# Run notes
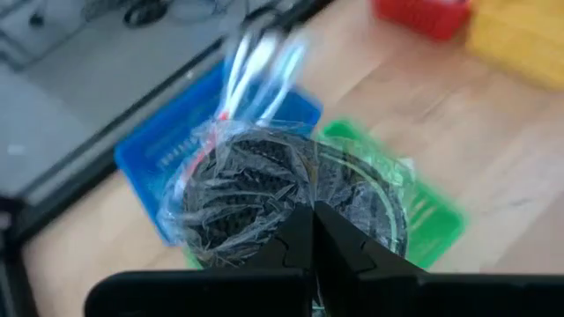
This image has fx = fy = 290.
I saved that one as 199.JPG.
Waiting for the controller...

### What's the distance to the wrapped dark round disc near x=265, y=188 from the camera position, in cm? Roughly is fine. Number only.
12

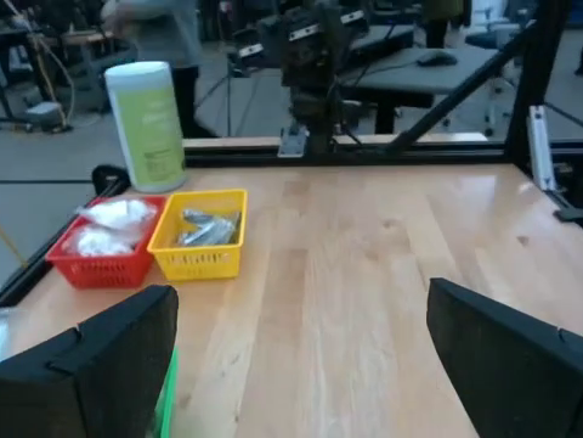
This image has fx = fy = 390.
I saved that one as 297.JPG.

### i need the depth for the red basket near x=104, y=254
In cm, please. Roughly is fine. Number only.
45

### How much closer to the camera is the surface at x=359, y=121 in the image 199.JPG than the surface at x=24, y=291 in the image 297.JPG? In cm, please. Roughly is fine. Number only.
19

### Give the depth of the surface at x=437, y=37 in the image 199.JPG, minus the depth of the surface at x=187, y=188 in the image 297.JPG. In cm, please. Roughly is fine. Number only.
-43

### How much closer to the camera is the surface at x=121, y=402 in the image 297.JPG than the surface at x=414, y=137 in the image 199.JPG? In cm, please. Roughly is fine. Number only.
19

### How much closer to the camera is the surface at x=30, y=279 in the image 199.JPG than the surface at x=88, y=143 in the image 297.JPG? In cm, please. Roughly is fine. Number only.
340

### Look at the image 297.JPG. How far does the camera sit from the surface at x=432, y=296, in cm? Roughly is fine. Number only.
11

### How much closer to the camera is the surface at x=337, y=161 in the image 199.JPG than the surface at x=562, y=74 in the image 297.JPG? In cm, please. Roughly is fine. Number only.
452

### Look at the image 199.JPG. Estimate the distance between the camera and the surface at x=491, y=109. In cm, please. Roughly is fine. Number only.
26

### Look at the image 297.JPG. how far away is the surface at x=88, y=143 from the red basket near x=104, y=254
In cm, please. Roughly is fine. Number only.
377

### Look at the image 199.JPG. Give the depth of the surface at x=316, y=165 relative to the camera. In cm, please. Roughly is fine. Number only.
12

